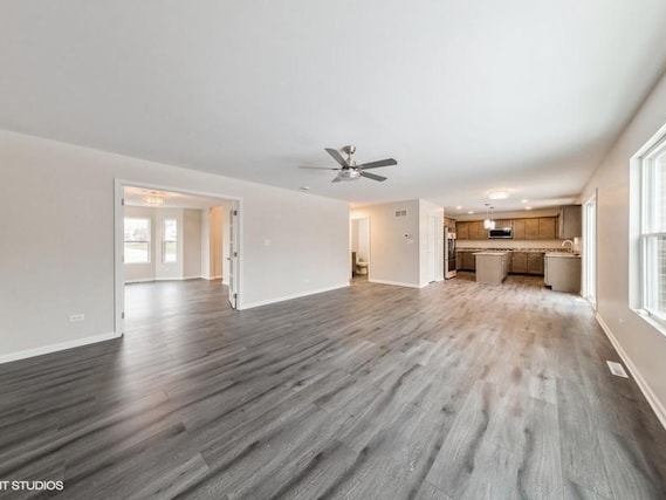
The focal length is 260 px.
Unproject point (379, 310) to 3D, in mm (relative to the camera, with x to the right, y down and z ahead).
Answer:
(882, 1134, 4766)

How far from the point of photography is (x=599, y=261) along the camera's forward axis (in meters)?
3.81

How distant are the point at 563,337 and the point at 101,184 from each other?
254 inches

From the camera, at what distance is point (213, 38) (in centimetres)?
154

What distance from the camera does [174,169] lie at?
4.06 m

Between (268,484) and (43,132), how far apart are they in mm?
4082

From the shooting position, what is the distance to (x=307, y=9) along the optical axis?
1.35m

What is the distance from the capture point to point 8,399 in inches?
84.2

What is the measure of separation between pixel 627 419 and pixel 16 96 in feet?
17.5

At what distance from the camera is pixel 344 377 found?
2.43 meters

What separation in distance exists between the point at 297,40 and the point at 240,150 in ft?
6.74

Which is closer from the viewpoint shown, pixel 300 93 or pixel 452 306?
pixel 300 93

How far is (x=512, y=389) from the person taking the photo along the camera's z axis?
2.20 metres

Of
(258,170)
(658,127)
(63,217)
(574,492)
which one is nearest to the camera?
(574,492)

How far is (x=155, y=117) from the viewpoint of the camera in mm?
2505

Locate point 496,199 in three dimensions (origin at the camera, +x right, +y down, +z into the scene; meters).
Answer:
(4.37, -1.34, 6.74)

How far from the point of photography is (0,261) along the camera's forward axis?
282cm

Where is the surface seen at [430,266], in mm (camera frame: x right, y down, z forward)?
(2967, 497, 7745)

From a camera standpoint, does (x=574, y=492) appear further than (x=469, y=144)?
No

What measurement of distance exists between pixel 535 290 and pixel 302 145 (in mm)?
6968

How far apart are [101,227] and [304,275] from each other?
151 inches

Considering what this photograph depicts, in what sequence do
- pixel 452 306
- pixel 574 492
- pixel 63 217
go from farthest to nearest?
pixel 452 306
pixel 63 217
pixel 574 492
